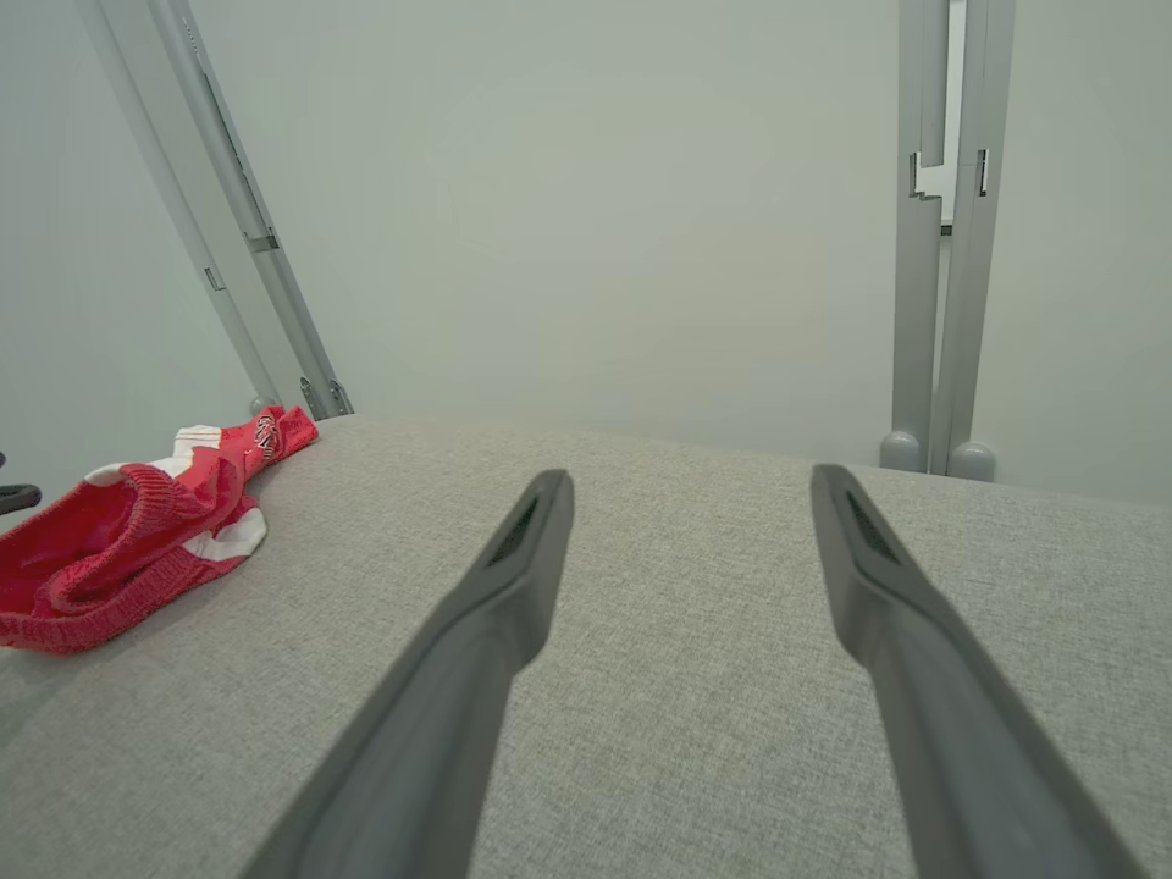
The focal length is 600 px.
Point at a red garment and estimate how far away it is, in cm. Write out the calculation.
Pixel: (153, 526)
Endpoints: (111, 465), (184, 591)
Size in pixels = sqrt((184 - 111)^2 + (591 - 465)^2) = 146 px
Physical size: about 7.3 cm
Distance = focal length * physical size / size in pixels = 600 * 7.3 / 146 = 30.0 cm
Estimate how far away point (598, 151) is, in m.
0.653
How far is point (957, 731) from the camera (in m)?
0.063
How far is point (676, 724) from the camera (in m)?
0.200
